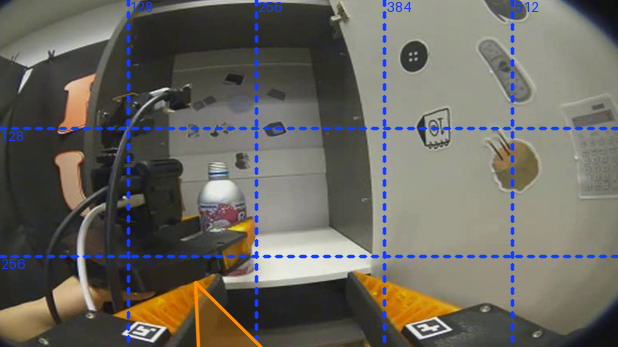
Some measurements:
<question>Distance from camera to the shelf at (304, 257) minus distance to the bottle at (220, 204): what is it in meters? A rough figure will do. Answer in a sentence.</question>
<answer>The depth of the shelf at (304, 257) exceeds that of the bottle at (220, 204) by 0.08 m.</answer>
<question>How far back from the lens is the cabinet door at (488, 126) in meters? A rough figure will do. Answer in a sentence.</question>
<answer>The photo places the cabinet door at (488, 126) at a depth of 0.14 m.</answer>
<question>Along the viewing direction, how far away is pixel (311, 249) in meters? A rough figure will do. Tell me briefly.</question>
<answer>The range from the camera to pixel (311, 249) is 0.47 m.</answer>
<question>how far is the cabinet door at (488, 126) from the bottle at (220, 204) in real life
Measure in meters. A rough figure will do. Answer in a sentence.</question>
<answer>The vector from the bottle at (220, 204) to the cabinet door at (488, 126) has a length of 0.33 m.</answer>
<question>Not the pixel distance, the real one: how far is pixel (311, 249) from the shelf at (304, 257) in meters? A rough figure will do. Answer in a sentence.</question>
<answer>The segment joining pixel (311, 249) and the shelf at (304, 257) has a length of 0.05 m.</answer>
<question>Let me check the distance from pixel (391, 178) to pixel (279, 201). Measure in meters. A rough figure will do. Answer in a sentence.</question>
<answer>The direct distance between pixel (391, 178) and pixel (279, 201) works out to 0.38 m.</answer>
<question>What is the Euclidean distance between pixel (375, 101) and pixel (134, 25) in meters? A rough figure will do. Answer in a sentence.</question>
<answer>A straight line from pixel (375, 101) to pixel (134, 25) would be 0.45 m long.</answer>
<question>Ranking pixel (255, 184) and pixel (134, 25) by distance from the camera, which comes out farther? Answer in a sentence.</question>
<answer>In this photo, of pixel (255, 184) and pixel (134, 25), the more distant one is pixel (255, 184).</answer>
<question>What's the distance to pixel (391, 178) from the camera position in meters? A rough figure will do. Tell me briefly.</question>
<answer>The camera sees pixel (391, 178) at a depth of 0.30 m.</answer>
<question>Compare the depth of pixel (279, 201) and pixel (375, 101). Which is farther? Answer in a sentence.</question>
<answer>Of pixel (279, 201) and pixel (375, 101), the one with the larger depth is pixel (279, 201).</answer>
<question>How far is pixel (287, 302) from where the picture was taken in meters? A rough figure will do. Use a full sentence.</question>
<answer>The distance from the camera to pixel (287, 302) comes out to 0.59 m.</answer>
